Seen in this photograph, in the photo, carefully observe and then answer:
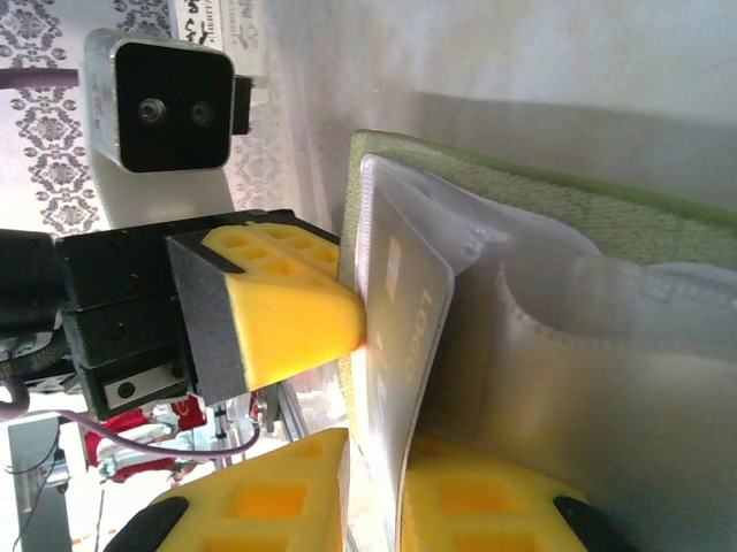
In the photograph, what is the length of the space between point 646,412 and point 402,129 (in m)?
0.09

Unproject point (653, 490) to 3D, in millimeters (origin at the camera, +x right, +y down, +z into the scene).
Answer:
(41, 31, 65)

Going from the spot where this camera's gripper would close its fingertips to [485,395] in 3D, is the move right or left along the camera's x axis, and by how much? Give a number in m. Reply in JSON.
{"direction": "right", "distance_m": 0.024}

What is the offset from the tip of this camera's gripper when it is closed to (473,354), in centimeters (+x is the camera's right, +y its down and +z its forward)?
(2.1, -2.0, 0.1)

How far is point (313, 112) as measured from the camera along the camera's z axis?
20.3cm

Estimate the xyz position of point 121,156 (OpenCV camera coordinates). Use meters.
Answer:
(-0.083, -0.042, 0.150)

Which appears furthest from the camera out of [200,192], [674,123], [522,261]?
[200,192]

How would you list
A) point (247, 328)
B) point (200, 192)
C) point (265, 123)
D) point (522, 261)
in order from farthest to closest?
1. point (265, 123)
2. point (200, 192)
3. point (247, 328)
4. point (522, 261)

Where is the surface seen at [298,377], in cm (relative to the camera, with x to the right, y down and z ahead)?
(-4.6, 6.4, 29.9)

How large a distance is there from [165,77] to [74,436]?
91.9 cm

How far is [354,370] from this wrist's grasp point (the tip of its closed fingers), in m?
0.04

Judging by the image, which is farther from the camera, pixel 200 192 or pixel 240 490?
pixel 200 192

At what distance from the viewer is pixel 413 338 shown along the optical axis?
8.9 centimetres

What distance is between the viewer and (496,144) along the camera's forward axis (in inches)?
3.67

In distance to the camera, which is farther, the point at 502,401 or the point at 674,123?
the point at 502,401

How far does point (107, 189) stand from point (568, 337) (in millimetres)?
168

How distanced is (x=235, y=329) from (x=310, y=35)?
14.0cm

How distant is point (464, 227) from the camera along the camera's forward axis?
9.0 cm

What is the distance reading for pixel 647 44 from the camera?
6.2cm

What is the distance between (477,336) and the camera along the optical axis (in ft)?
0.30

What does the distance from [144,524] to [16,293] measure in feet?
0.58

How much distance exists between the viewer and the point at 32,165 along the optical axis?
58.9 centimetres

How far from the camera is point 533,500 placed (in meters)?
0.06

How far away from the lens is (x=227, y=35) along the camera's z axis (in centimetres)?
41.5

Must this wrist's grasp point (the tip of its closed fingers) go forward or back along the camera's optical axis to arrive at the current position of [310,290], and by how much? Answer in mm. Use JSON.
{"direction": "forward", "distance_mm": 29}

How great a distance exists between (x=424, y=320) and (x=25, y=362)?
0.24 metres

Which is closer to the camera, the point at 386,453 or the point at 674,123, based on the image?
the point at 674,123
